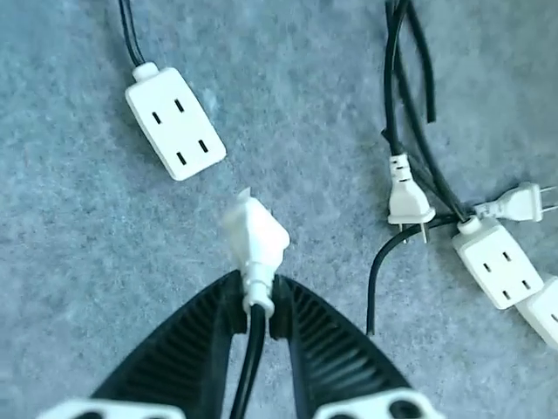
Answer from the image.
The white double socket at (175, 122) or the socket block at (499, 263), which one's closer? Looking at the socket block at (499, 263) and the white double socket at (175, 122), the camera sits closer to the white double socket.
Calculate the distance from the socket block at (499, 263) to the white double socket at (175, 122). The straight-line distance between the socket block at (499, 263) and the white double socket at (175, 122) is 190 millimetres.
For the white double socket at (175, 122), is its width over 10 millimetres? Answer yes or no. Yes.
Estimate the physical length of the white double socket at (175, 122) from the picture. Measured end to end, the white double socket at (175, 122) is approximately 55 millimetres.
